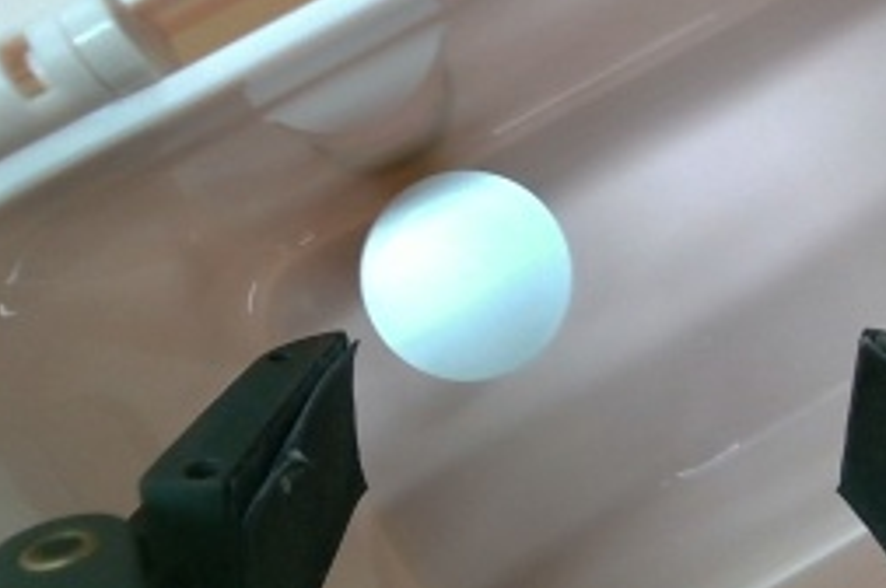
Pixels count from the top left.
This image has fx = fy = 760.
> Determine the physical width of the round cap at x=467, y=274. I need it in mm.
40 millimetres
> What's the z-distance of the round cap at x=467, y=274 from the camera in mm?
142 millimetres
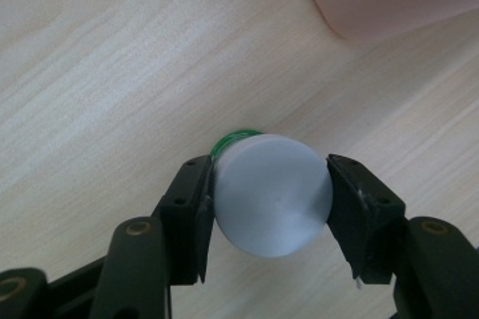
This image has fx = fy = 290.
> Determine the physical width of the bottle at x=270, y=194. I need it in mm.
39 millimetres
> What's the z-distance of the bottle at x=270, y=194 from the camera in mm?
92 millimetres
